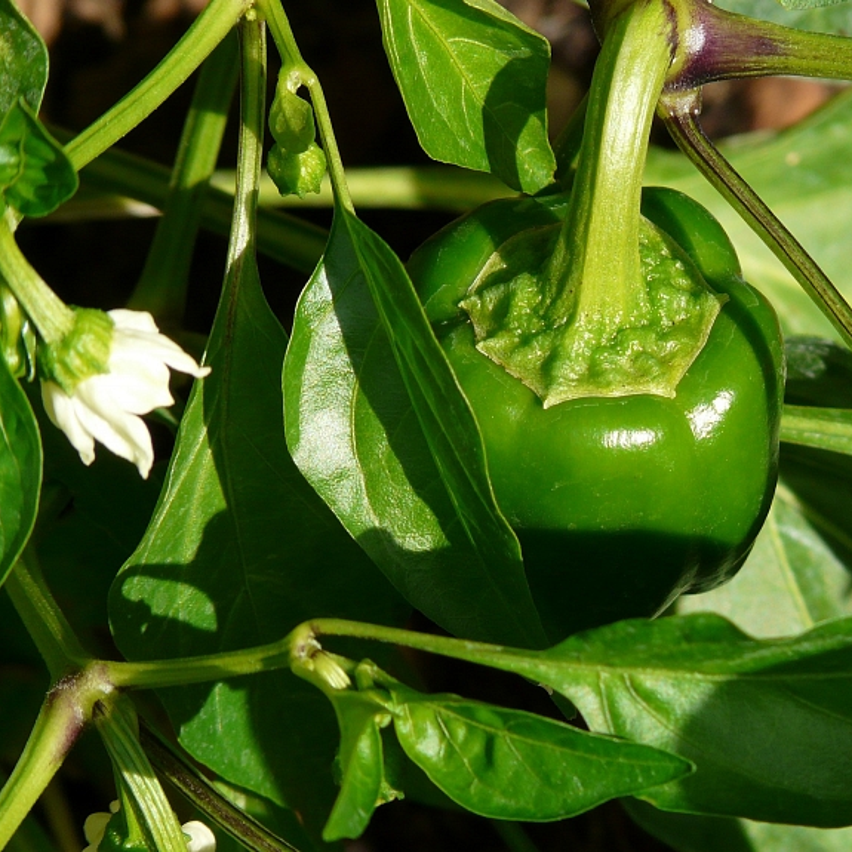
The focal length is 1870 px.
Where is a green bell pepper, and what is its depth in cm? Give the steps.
Pixel: (627, 451)
Endpoints: (529, 202), (685, 588)
Span in pixels = sqrt((685 - 529)^2 + (588 - 202)^2) = 416 px
Real span ≈ 7.5 cm
Distance = focal length * real span / span in pixels = 1870 * 7.5 / 416 = 33.7 cm
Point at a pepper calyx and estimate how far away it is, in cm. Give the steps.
Pixel: (591, 338)
Endpoints: (461, 305), (710, 326)
Span in pixels = sqrt((710 - 461)^2 + (326 - 305)^2) = 250 px
Real span ≈ 4.5 cm
Distance = focal length * real span / span in pixels = 1870 * 4.5 / 250 = 33.7 cm
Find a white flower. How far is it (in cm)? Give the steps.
Pixel: (113, 384)
Endpoints: (82, 461), (142, 311)
Span in pixels = sqrt((142 - 82)^2 + (461 - 311)^2) = 162 px
Real span ≈ 2.5 cm
Distance = focal length * real span / span in pixels = 1870 * 2.5 / 162 = 28.9 cm
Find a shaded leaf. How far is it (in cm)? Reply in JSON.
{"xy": [814, 703], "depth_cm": 28.6}
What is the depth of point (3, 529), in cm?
29.3
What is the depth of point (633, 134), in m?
0.322
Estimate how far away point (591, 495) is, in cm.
32.9
